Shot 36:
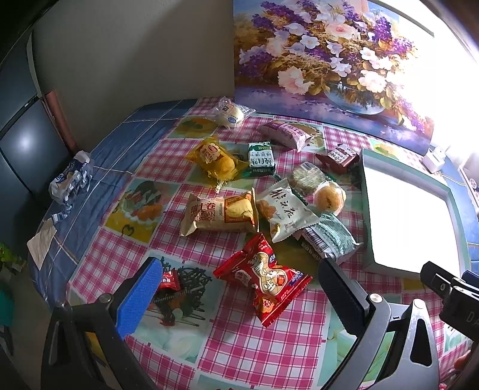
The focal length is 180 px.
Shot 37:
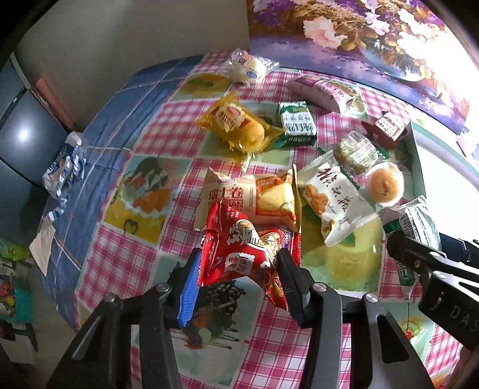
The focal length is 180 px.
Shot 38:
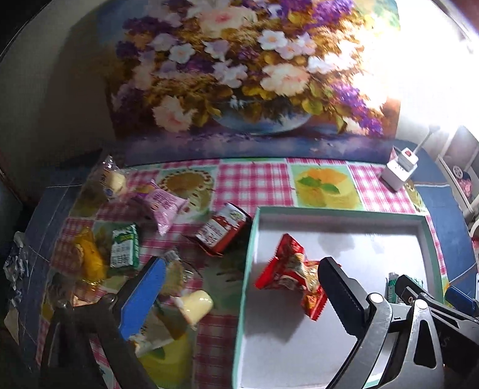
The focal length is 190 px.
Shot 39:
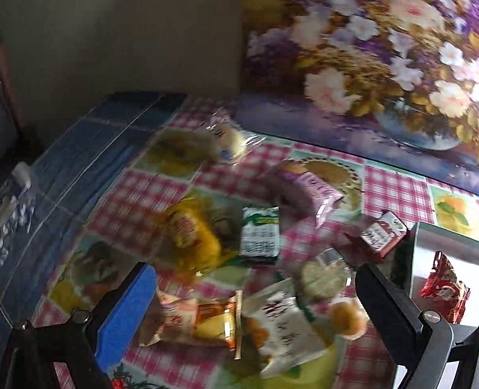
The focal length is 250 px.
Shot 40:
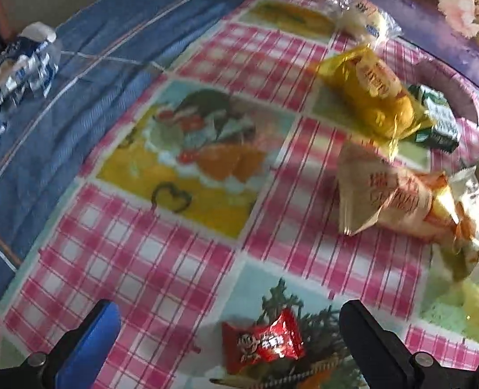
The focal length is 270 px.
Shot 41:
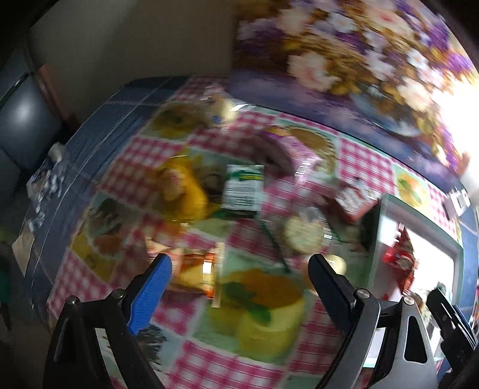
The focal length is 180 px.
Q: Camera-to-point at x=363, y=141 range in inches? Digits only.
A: 11.1
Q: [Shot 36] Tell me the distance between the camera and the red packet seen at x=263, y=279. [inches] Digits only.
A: 6.3
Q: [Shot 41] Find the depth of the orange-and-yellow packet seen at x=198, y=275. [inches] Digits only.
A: 6.5
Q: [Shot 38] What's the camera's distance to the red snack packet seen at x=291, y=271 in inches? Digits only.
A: 6.6
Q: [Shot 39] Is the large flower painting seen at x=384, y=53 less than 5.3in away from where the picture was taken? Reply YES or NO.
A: NO
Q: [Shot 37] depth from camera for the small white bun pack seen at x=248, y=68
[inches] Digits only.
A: 9.9
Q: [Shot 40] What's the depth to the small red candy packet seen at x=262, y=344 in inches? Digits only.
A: 5.2
